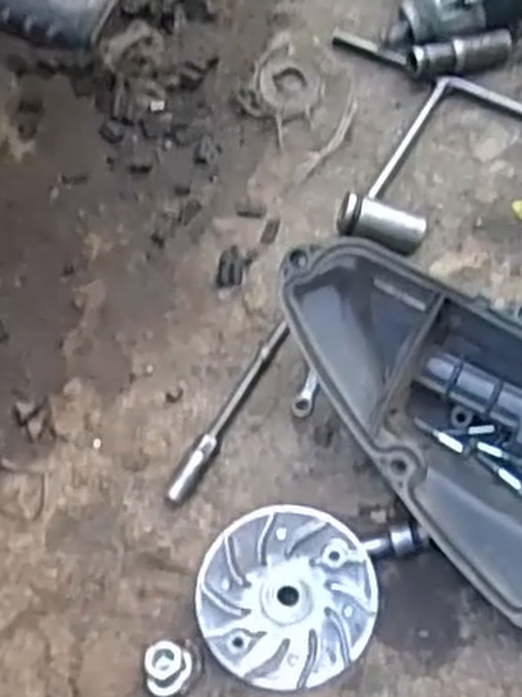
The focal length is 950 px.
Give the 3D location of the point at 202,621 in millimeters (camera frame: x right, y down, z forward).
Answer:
(-36, 170, 595)

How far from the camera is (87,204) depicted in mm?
733

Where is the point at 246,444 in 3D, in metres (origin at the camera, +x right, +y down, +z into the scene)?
(-0.009, 0.065, 0.646)

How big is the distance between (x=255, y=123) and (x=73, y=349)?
220mm

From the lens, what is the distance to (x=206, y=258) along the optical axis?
705 mm

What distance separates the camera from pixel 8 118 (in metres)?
0.761

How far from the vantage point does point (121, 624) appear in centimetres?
61.7

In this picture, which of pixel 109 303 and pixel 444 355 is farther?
pixel 109 303

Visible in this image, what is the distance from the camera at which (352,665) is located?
584mm

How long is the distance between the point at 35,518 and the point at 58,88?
33.6 cm

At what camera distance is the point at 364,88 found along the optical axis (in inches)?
28.67

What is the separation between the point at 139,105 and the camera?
0.752 meters

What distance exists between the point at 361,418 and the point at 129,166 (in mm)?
289

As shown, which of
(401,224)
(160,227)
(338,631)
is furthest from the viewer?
(160,227)

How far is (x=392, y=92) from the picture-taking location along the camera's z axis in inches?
28.49

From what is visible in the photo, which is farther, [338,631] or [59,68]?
[59,68]

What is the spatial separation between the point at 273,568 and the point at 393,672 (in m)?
0.099

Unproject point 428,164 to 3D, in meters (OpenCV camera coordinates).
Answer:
(0.124, -0.136, 0.701)

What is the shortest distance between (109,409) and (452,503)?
245 mm

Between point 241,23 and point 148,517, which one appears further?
point 241,23

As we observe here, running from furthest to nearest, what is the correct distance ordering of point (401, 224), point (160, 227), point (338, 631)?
1. point (160, 227)
2. point (401, 224)
3. point (338, 631)

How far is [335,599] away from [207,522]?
101 mm

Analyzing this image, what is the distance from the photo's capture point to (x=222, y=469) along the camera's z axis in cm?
64.3
